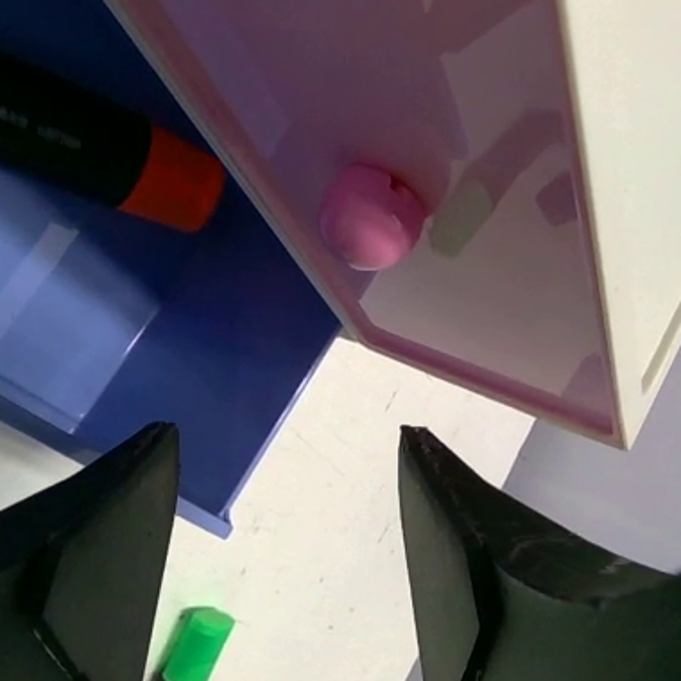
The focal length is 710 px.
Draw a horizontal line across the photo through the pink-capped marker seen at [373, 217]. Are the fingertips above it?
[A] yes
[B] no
B
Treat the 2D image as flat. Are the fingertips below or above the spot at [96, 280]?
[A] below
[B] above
A
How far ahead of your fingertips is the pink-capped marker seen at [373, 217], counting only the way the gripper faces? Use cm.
1.4 cm
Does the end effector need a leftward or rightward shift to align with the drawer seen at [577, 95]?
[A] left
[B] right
B
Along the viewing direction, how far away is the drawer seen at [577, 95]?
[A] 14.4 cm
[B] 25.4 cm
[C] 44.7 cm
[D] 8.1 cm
D
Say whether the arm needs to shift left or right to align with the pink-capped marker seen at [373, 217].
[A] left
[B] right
B
